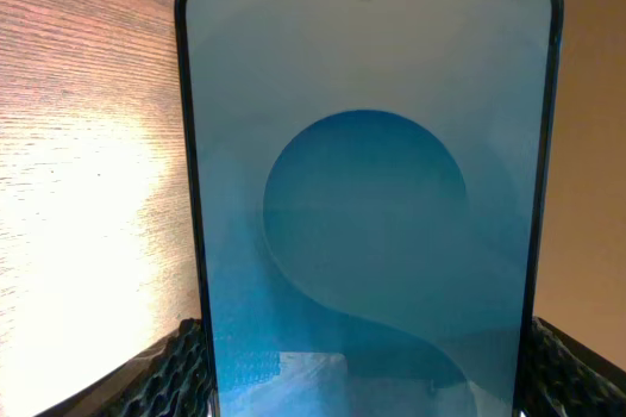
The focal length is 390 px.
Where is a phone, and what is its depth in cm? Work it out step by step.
Pixel: (369, 93)
Edges: (192, 202), (542, 202)
Size in the image = 542 − 192 = 350 px
True size ≈ 7.5 cm
Depth = focal length × true size ÷ size in the image = 390 × 7.5 ÷ 350 = 8.4 cm
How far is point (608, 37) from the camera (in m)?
0.74
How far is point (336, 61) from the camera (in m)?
0.08
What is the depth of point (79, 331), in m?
0.23
